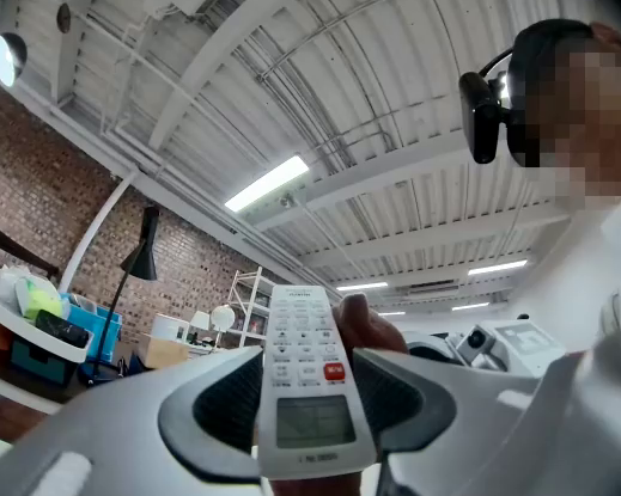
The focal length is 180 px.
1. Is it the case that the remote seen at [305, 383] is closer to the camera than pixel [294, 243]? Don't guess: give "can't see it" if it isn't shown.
Yes.
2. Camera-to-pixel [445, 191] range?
2.2 m.
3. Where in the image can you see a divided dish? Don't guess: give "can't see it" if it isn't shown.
can't see it
